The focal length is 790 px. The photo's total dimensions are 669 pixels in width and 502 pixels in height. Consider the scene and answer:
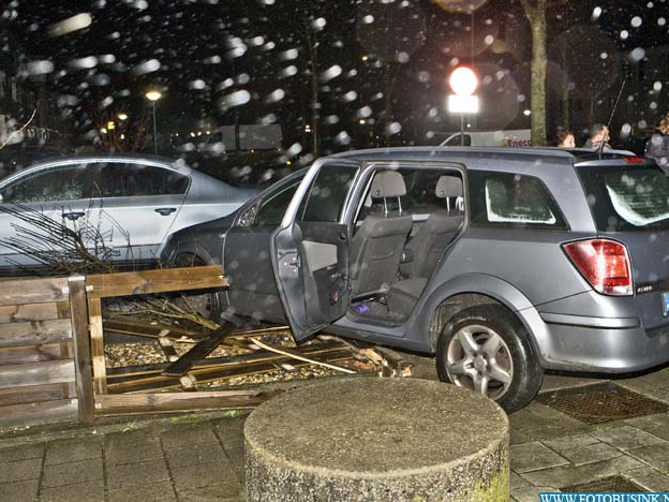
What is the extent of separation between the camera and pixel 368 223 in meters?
5.84

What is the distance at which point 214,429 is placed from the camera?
193 inches

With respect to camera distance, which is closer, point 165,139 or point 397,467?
point 397,467

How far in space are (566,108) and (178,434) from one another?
2577 cm

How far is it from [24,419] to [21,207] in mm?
4160

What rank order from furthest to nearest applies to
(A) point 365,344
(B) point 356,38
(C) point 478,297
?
(B) point 356,38
(A) point 365,344
(C) point 478,297

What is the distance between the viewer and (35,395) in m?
4.90

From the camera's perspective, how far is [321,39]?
37483mm

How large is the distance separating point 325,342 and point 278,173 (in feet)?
69.3

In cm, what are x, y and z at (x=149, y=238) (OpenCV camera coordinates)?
(-223, -15, 965)

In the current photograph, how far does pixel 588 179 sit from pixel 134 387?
3.37 metres

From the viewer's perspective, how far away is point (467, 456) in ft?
8.17

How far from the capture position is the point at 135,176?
9.93 m

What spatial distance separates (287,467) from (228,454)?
6.96ft

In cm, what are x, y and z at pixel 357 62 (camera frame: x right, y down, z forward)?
(153, -1246, 5222)

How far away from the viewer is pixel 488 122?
54879mm

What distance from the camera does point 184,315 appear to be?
7110mm

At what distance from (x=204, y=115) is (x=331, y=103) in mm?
11496

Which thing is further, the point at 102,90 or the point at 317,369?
the point at 102,90

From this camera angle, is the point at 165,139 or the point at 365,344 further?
the point at 165,139

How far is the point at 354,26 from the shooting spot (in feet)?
143

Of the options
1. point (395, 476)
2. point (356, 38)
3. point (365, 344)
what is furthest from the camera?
point (356, 38)

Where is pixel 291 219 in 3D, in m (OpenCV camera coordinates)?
(-0.32, -0.23, 5.86)
